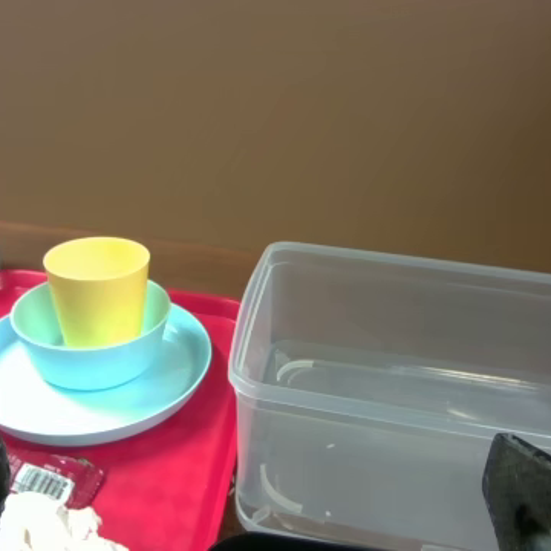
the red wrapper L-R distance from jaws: left by 10.8 cm
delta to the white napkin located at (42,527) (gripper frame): left by 9.6 cm, down by 13.1 cm, forward by 8.8 cm
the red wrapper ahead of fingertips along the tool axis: 14.4 cm
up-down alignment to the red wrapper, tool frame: down by 15.9 cm
